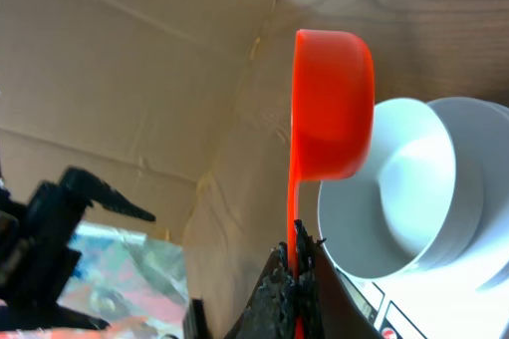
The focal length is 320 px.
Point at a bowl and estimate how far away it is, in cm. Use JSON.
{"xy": [398, 212], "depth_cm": 24.1}
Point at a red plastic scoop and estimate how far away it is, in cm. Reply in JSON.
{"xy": [333, 93], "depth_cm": 9.7}
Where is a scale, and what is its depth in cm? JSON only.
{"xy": [467, 299], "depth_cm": 19.6}
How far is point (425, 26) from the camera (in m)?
0.339
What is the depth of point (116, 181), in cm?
91.3
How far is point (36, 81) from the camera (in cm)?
77.9
